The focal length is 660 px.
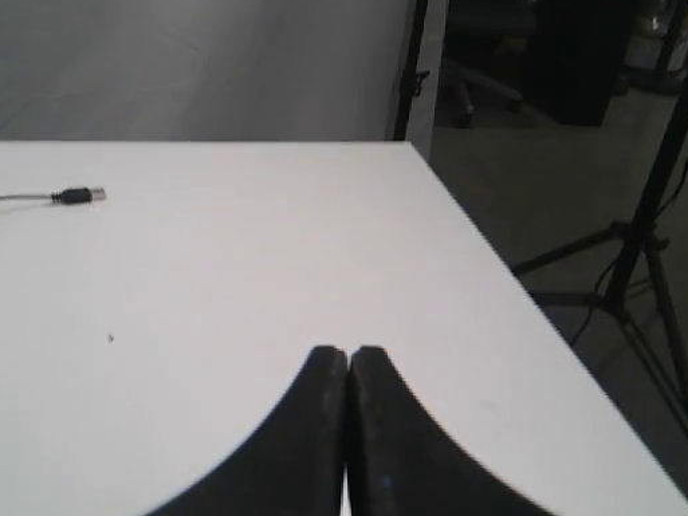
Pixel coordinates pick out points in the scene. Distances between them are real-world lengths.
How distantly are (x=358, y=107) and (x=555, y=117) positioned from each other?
1.802 meters

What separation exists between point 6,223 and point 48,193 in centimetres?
5.2

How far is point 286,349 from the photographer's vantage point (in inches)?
15.95

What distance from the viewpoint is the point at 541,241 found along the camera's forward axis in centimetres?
179.9

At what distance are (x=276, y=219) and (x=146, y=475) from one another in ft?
0.862

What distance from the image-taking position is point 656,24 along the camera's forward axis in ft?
9.316

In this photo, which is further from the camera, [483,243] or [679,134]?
[679,134]

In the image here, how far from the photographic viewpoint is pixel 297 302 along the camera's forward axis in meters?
0.447

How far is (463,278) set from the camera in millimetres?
491

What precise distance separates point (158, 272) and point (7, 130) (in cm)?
56.1

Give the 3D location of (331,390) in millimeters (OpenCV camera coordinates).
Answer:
(-2, 19, 97)

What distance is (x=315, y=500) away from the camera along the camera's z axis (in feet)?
0.221

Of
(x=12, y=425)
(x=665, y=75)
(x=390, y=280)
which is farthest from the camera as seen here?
(x=665, y=75)

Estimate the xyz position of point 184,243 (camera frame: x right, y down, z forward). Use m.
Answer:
(-0.120, -0.011, 0.497)

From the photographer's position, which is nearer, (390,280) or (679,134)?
(390,280)

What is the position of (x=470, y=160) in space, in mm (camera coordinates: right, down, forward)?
(424, -330, 2219)

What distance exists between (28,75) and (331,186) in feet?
1.661

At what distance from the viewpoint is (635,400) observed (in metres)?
1.317

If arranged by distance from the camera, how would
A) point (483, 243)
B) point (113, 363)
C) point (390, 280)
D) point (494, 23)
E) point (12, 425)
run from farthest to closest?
point (494, 23), point (483, 243), point (390, 280), point (113, 363), point (12, 425)

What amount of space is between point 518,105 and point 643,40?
714 millimetres

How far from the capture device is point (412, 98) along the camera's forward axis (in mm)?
1027

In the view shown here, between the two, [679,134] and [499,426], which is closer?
[499,426]

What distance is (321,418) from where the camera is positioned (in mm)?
88
